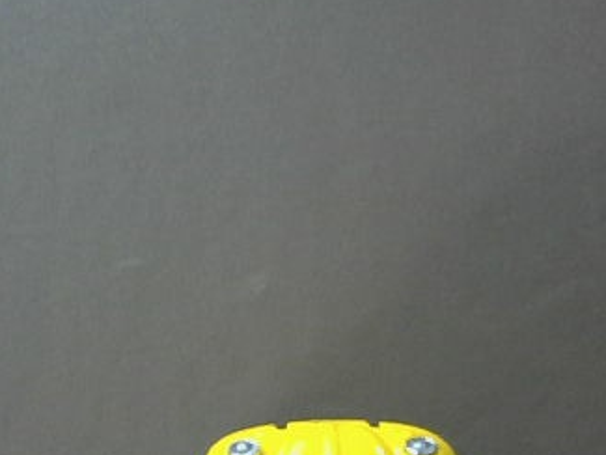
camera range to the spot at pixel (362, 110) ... 0.19 meters
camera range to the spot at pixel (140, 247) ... 0.18 meters
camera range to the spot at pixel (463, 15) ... 0.20 meters
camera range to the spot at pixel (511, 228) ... 0.19 meters
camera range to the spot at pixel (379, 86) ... 0.19 meters
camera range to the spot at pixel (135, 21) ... 0.20 meters
